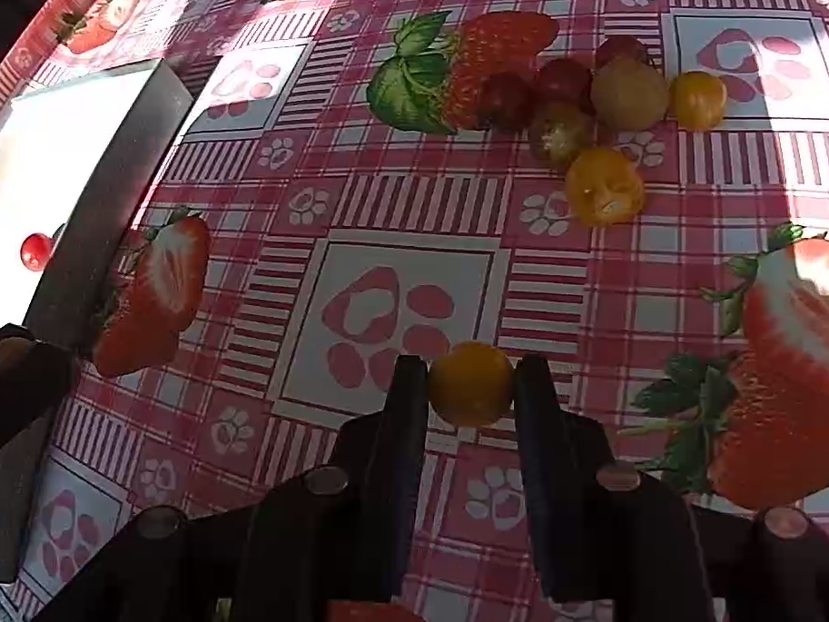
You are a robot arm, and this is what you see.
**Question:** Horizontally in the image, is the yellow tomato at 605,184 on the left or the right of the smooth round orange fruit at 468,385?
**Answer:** right

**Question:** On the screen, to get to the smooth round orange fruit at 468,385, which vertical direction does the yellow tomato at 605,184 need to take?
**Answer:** down

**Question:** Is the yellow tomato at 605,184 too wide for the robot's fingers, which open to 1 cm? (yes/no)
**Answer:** yes

